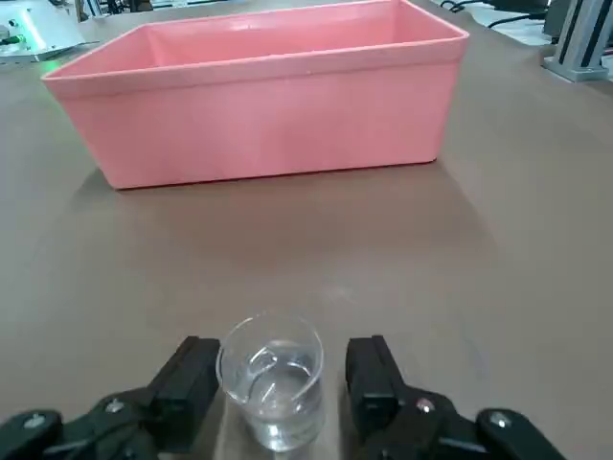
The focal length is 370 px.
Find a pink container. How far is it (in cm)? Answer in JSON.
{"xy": [330, 86], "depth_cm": 27.7}
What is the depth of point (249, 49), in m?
0.472
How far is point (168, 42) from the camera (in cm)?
46.3
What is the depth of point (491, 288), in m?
0.213
